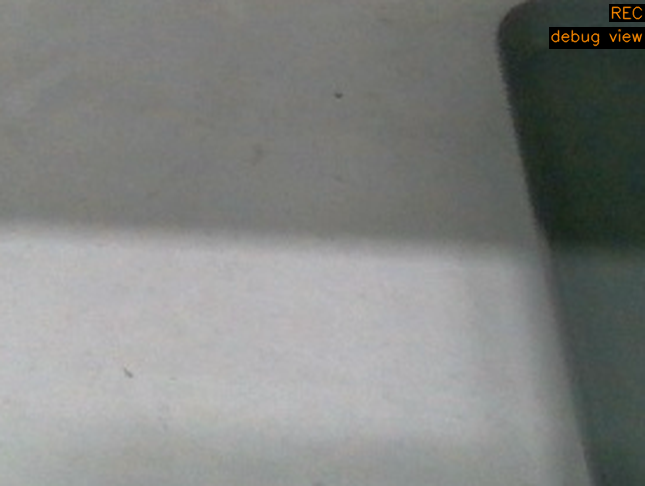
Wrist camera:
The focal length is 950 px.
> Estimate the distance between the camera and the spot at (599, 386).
255 mm.
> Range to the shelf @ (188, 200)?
308 mm.
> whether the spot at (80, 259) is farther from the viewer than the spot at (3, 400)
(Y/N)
Y.
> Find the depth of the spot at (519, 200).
313 mm.
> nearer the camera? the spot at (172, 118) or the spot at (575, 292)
The spot at (575, 292).
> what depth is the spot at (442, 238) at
299 mm.
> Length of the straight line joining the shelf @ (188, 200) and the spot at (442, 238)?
82 mm.
